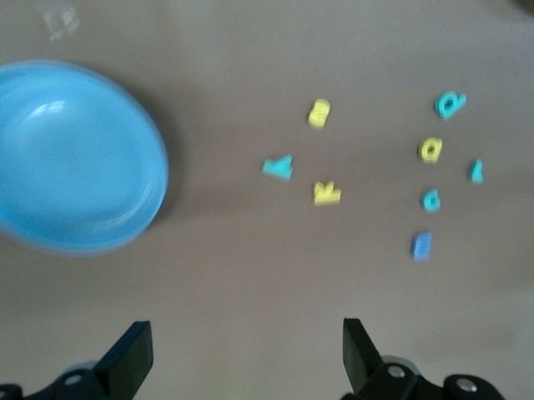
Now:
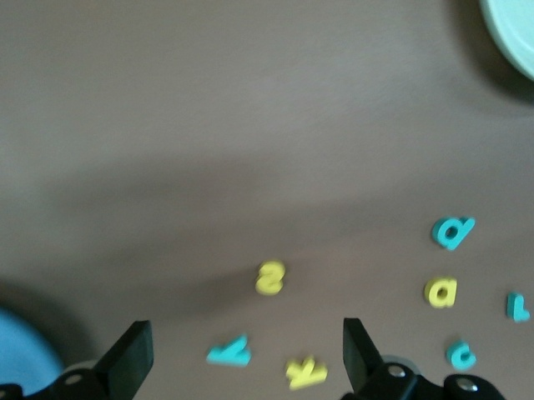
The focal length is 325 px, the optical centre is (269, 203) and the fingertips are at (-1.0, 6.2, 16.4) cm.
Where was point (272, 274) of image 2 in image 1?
[321, 109]
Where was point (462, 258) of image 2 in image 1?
[451, 126]
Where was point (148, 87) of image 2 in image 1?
out of view
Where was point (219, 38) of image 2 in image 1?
out of view
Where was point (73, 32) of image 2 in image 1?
out of view
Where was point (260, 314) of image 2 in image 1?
[306, 141]
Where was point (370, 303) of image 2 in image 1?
[380, 149]
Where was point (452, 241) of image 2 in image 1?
[447, 111]
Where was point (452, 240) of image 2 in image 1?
[447, 110]
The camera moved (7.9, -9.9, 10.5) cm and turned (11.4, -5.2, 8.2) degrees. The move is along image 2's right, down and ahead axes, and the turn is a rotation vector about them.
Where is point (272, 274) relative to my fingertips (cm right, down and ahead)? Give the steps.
In image 1: (321, 109)
Lens distortion: small
Corrected for the turn = (321, 109) rotated by (-11.4, 5.2, -8.2) degrees = (340, 167)
Parallax in y = 167 - 274 = -107 px
Pixels from centre = 167 - 203 = -36 px
Depth = (focal length * move down - pixels from centre * move ahead) / parallax = (325 * (-9.9) - (-36) * 10.5) / (-107) = (-3217.5 - (-378)) / (-107) = -2839.5 / (-107) = 26.5 cm
Right of the camera = (x - centre x) * depth / focal length = (272 - 269) * 26.5 / 325 = 0.2 cm
Down from the camera = (y - centre y) * depth / focal length = (274 - 203) * 26.5 / 325 = 5.8 cm
Offset = (right, down, depth) - fingertips = (0.2, 5.8, 26.5) - (-1.0, 6.2, 16.4) = (1.2, -0.4, 10.1) cm
Between the fingers? no
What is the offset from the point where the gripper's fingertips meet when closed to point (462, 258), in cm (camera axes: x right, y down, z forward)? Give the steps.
In image 1: (451, 126)
Lens distortion: small
Corrected for the turn = (451, 126) rotated by (-11.4, 5.2, -8.2) degrees = (476, 162)
Parallax in y = 162 - 258 = -96 px
Pixels from centre = 162 - 203 = -41 px
Depth = (focal length * move down - pixels from centre * move ahead) / parallax = (325 * (-9.9) - (-41) * 10.5) / (-96) = (-3217.5 - (-430.5)) / (-96) = -2787 / (-96) = 29.0 cm
Right of the camera ≈ 17.4 cm
Down from the camera ≈ 5.0 cm
Offset = (right, down, depth) - fingertips = (17.4, 5.0, 29.0) - (-1.0, 6.2, 16.4) = (18.4, -1.2, 12.6) cm
Between the fingers? no
